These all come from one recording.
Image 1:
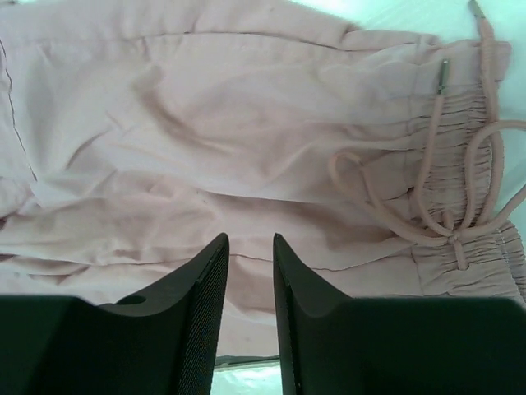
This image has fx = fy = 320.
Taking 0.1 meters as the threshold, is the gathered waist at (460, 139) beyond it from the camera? Yes.
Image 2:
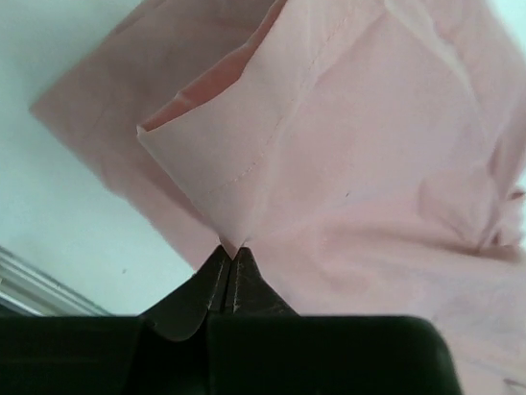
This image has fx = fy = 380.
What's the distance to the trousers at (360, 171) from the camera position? The trousers at (360, 171) appear at a camera distance of 0.271 meters.
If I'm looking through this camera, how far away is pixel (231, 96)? From the lens, pixel (231, 96) is about 0.199 meters away.
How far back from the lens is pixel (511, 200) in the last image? Seen from the camera, pixel (511, 200) in the last image lies at a depth of 0.333 meters.
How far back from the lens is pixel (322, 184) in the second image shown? The distance from the camera to pixel (322, 184) in the second image shown comes out to 0.262 meters.
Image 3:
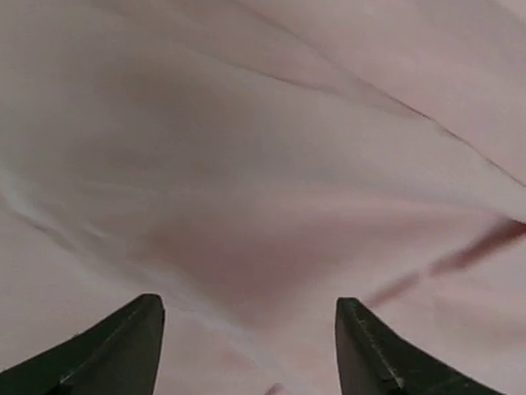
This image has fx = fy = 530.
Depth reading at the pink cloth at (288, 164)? Along the camera's viewing axis, the pink cloth at (288, 164) is 0.257 meters out.
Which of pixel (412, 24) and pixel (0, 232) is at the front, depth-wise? For pixel (412, 24) versus pixel (0, 232), closer to the camera is pixel (412, 24).
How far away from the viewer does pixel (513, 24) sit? The z-distance from the camera to pixel (513, 24) is 0.231 meters.
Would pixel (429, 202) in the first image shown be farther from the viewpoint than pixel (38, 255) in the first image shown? No.
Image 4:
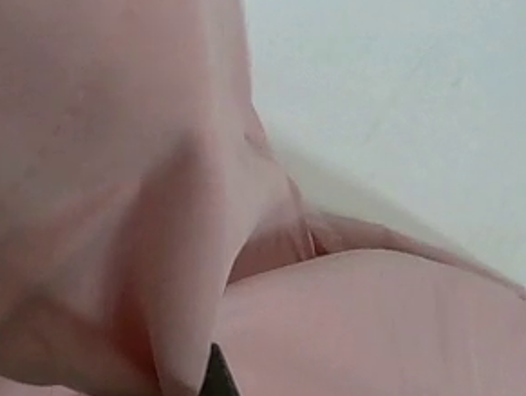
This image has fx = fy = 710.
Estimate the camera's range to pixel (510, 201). Relative to the camera, pixel (510, 201) sits at a depth of 0.523 meters.
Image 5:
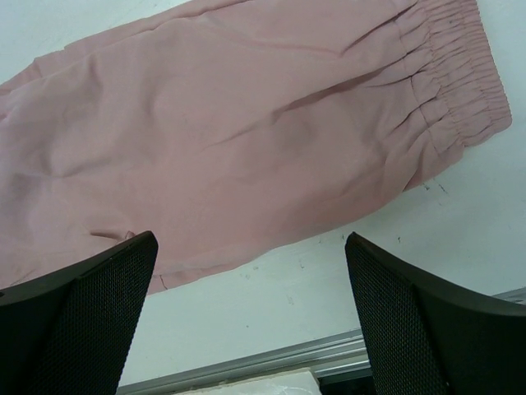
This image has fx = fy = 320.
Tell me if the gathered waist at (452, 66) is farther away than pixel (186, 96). No.
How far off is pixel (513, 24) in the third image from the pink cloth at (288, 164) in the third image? The 3D distance between the pink cloth at (288, 164) in the third image and pixel (513, 24) in the third image comes to 0.114 meters.
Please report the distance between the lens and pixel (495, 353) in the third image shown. From where the picture was taken, pixel (495, 353) in the third image shown is about 0.311 meters away.
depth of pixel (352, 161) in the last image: Measured from the camera, pixel (352, 161) in the last image is 0.249 meters away.
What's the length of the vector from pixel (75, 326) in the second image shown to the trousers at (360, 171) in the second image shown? The vector from pixel (75, 326) in the second image shown to the trousers at (360, 171) in the second image shown has a length of 0.255 meters.
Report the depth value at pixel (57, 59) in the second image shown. The camera depth at pixel (57, 59) in the second image shown is 0.217 meters.
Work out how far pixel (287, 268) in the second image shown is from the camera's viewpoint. Along the camera's viewing axis, pixel (287, 268) in the second image shown is 0.289 meters out.
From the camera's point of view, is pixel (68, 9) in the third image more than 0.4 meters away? No.
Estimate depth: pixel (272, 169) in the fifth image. The camera sees pixel (272, 169) in the fifth image at a depth of 0.275 meters.
